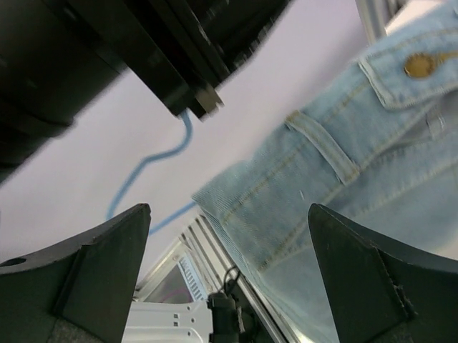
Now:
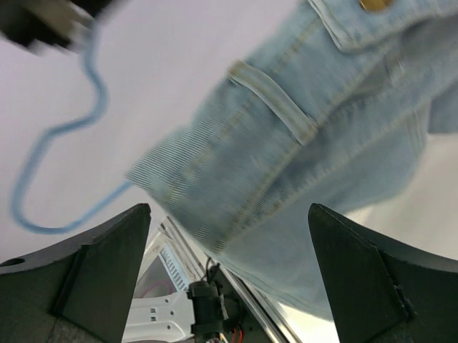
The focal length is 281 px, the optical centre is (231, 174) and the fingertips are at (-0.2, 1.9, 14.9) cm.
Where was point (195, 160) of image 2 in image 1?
[252, 190]
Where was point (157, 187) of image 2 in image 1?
[219, 210]
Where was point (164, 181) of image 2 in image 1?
[225, 205]
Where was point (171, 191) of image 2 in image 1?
[230, 215]
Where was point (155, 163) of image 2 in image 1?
[219, 190]
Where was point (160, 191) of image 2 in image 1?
[221, 213]
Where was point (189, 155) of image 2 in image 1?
[248, 185]
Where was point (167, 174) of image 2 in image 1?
[228, 199]
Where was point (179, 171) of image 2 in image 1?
[238, 198]
